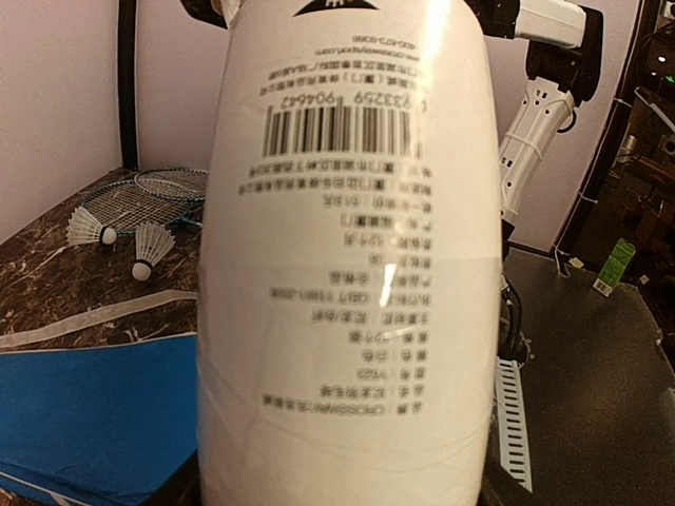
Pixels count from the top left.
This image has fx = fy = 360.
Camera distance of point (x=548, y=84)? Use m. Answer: 0.364 m, roughly.
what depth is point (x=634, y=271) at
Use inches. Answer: The camera is 25.7 in from point (x=634, y=271).
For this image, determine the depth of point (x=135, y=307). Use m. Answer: It's about 0.412 m away.
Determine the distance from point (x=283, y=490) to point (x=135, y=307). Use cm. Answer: roughly 43.7 cm
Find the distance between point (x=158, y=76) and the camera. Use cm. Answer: It's roughly 68.4 cm from the lens.
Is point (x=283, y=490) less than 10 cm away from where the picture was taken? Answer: Yes
